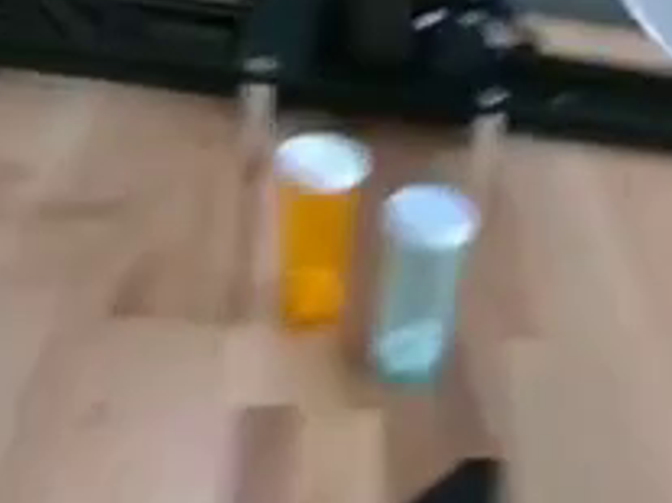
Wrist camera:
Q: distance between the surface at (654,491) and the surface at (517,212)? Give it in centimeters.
I get 16.8 centimeters.

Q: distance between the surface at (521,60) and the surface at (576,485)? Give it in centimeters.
I get 28.4 centimeters.

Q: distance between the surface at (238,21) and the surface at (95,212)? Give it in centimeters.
I get 15.5 centimeters.

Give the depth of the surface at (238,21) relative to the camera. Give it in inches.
20.8 inches or so.

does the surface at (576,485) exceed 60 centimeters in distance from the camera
No.

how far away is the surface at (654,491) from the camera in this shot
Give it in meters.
Looks like 0.307 meters.

